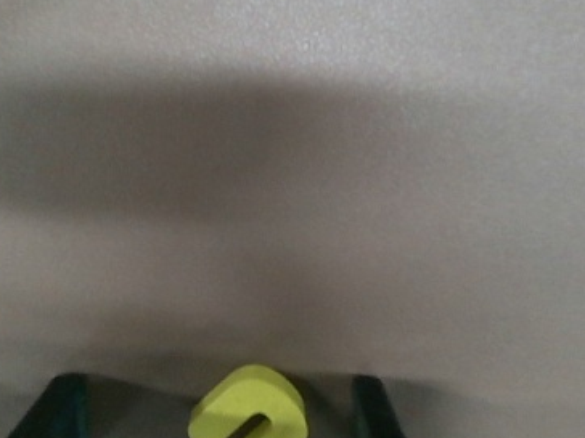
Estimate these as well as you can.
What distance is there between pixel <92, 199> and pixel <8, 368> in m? Looks like 0.047 m.
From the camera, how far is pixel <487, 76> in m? Close to 0.139 m.
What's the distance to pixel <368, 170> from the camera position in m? 0.143 m.
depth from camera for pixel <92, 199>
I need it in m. The depth is 0.142 m.
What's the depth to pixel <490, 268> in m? It's about 0.149 m away.
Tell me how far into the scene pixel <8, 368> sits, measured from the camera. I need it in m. Roughly 0.150 m from the viewpoint.
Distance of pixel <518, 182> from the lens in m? Pixel <518, 182> sits about 0.145 m away.
